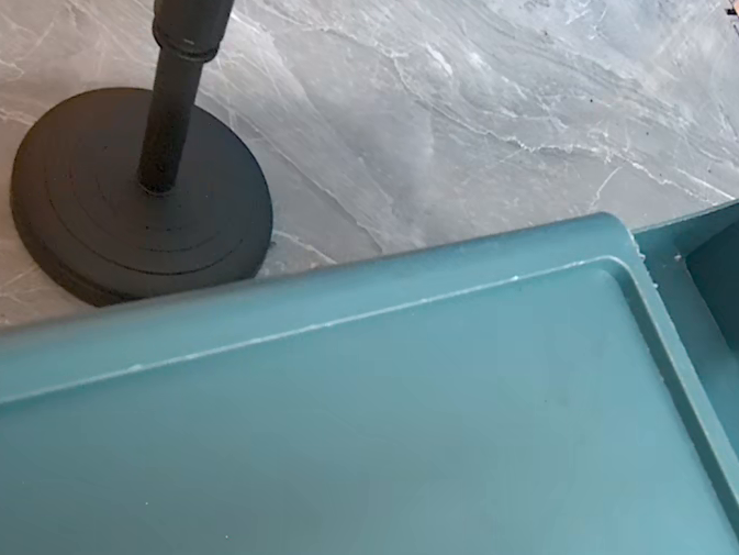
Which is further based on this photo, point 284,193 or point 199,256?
point 284,193

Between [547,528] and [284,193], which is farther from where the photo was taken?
[284,193]

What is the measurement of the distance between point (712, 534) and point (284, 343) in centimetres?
10.0

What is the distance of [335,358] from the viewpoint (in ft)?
0.448

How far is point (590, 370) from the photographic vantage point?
6.21 inches

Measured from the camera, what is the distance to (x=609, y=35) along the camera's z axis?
61.7cm

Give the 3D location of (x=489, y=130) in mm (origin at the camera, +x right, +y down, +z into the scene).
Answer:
(86, -93, 514)

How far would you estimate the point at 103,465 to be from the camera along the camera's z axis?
116mm

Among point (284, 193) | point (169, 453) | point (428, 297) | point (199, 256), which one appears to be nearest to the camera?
point (169, 453)

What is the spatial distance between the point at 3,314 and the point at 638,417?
0.285m

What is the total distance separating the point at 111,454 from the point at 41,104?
324 mm

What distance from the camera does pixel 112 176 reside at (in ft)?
1.242

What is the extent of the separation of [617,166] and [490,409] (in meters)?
0.448

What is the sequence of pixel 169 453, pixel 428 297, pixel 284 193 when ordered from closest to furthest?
pixel 169 453 < pixel 428 297 < pixel 284 193

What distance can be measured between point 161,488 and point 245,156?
0.311 metres

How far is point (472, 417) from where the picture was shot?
14.2 cm

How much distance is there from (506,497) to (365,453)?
29mm

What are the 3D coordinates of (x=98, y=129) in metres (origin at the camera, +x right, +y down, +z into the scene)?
(-0.122, -0.062, 0.388)

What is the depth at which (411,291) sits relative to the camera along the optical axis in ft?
0.481

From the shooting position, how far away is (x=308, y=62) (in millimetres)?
482

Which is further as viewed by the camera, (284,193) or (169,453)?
(284,193)

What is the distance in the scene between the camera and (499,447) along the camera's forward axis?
141 mm

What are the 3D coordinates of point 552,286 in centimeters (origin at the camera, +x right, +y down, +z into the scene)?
(4.2, 0.2, 16.3)
